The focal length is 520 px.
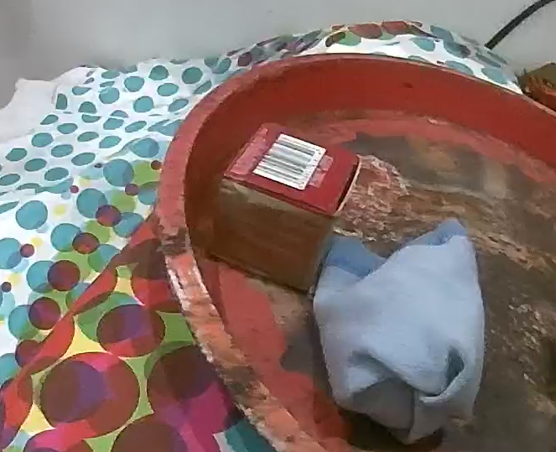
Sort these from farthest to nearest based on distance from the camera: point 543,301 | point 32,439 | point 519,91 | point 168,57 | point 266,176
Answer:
point 168,57 → point 519,91 → point 543,301 → point 266,176 → point 32,439

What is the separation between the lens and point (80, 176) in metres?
0.381

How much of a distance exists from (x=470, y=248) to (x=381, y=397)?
0.267 ft

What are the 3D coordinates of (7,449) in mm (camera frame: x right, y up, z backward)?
(-91, -71, -144)

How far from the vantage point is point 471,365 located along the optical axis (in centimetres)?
13.7

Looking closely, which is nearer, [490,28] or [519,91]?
[519,91]

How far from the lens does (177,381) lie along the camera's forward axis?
169mm

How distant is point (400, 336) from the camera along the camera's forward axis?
0.466 feet

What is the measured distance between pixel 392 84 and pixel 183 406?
254 mm

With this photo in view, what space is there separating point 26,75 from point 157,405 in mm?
736

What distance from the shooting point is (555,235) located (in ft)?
0.922

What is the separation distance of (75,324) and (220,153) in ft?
0.360

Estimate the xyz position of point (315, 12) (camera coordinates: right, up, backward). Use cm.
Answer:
(4.1, 22.7, -51.4)

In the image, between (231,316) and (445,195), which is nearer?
(231,316)

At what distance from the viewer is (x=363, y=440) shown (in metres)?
0.163

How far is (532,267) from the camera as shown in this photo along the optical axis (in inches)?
9.95

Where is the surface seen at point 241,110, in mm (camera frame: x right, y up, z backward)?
(-18, 59, -259)

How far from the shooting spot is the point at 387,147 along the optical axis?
310 mm

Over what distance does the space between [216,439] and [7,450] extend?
2.86 inches

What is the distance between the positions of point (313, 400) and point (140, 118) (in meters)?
0.441

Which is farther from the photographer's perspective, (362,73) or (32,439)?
(362,73)

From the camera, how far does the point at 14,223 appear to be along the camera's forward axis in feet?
1.120

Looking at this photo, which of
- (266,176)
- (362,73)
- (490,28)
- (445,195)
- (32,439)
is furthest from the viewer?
(490,28)
